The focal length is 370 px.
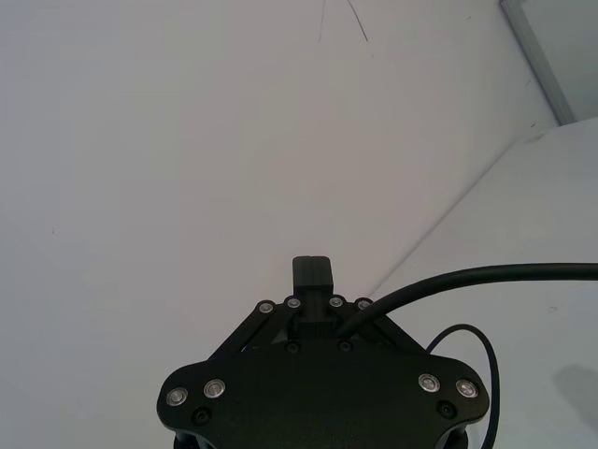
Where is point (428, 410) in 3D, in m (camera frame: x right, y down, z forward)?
(0.036, 0.050, 0.100)

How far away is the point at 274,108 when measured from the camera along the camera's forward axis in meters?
0.491

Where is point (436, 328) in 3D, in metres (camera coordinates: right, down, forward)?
(0.157, 0.116, 0.415)

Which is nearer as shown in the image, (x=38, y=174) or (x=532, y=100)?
(x=38, y=174)

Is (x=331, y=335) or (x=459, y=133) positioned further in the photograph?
(x=459, y=133)

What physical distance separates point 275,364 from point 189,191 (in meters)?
0.357

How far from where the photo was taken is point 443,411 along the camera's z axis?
102 mm

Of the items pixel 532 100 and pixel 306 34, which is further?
pixel 532 100

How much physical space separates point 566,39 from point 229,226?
723 millimetres

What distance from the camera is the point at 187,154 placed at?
0.436 metres

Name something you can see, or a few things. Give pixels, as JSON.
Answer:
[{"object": "cord", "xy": [448, 280]}]

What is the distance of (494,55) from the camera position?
0.705 m

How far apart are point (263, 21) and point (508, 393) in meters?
0.499

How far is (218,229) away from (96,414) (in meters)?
0.236

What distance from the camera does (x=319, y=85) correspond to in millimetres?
524

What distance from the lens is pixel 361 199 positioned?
560 mm

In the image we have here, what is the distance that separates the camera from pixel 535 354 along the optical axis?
0.326 meters

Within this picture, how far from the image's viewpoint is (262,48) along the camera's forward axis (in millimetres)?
481
